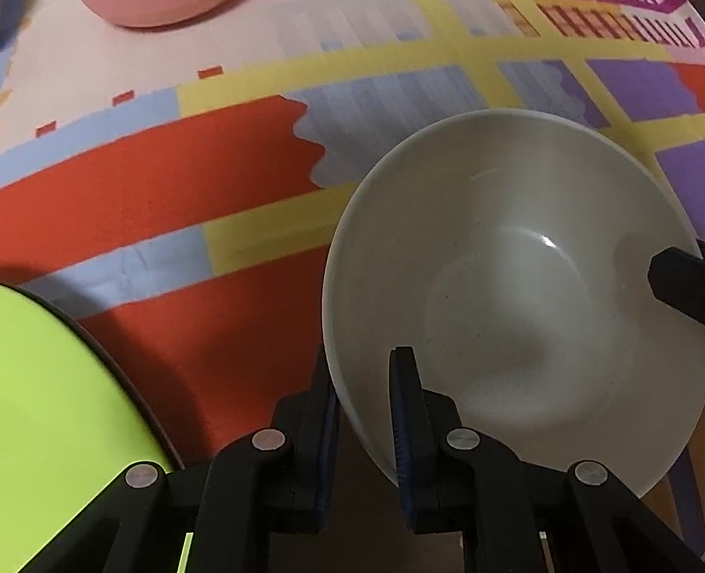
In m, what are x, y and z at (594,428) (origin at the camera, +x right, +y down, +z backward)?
(0.085, 0.052, -0.125)

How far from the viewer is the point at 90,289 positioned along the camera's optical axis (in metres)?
0.148

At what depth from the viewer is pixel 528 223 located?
142mm

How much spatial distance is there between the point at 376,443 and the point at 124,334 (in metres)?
0.108

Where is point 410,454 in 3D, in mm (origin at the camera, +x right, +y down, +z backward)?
(10, 31, -73)

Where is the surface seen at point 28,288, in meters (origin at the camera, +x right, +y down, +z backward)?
(-0.142, 0.004, -0.144)

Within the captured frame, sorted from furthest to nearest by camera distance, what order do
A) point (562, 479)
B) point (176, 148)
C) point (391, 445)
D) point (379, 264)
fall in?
point (176, 148)
point (379, 264)
point (391, 445)
point (562, 479)

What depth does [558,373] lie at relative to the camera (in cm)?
13.9

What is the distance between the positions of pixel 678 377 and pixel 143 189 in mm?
221

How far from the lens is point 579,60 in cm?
22.8

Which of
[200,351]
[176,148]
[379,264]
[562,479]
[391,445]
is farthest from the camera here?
[176,148]

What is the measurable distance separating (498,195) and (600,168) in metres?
0.038

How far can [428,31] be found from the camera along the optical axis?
215 millimetres

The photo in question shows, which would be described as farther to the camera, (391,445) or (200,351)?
(200,351)

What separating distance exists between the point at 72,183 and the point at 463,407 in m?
0.193

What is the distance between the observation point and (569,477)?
6.3cm

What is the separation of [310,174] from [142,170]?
7.7cm

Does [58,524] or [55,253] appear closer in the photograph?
[58,524]

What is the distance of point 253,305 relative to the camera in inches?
6.08

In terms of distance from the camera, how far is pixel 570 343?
0.140 m

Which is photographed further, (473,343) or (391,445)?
(473,343)

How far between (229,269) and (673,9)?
0.532 metres

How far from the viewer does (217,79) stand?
0.612ft
